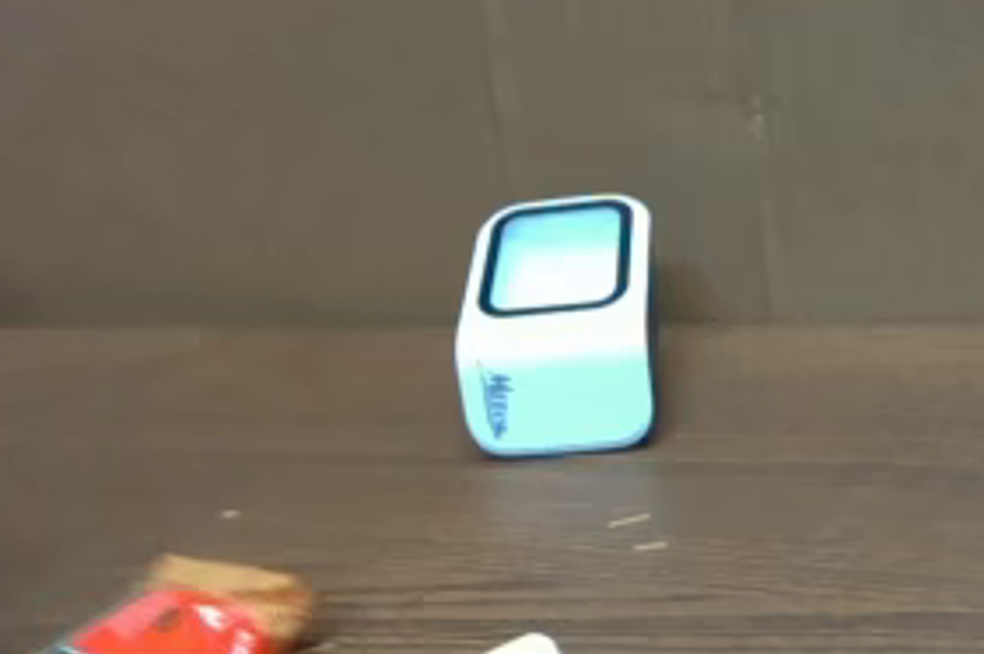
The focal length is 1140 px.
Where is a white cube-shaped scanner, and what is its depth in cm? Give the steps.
Location: (558, 337)
Opposite edges: (460, 325), (649, 325)
Apparent size = 649 - 460 = 189 px
Actual size ≈ 8.9 cm
Depth = focal length · actual size / apparent size = 1140 · 8.9 / 189 = 53.7 cm
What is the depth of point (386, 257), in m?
0.723
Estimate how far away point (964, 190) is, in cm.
58.5
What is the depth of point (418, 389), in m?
0.632
